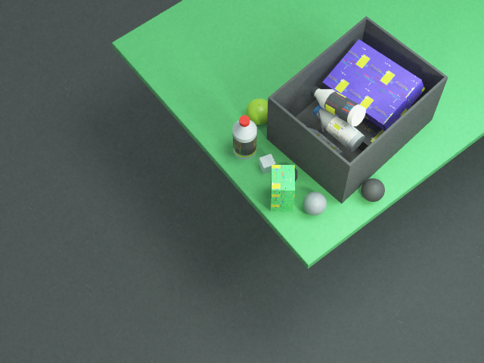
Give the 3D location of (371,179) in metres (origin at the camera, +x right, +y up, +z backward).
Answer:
(0.362, 0.005, -2.184)

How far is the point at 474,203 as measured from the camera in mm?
2920

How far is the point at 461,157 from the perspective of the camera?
118.60 inches

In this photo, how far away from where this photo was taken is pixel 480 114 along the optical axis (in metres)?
2.350

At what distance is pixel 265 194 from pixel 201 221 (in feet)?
2.328

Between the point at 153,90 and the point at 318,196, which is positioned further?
the point at 153,90

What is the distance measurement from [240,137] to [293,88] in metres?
0.204

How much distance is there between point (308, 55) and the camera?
2.460 meters

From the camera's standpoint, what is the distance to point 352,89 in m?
2.218

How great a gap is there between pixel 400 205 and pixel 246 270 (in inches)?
24.84

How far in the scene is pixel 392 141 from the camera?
2169 mm

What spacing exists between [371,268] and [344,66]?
866 mm

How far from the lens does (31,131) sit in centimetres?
309.0

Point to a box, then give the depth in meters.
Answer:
(375, 84), 2.198 meters

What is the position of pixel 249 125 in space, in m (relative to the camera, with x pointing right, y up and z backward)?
(0.020, 0.154, -2.172)

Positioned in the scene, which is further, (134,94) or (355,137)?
(134,94)

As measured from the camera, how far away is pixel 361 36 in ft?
7.572
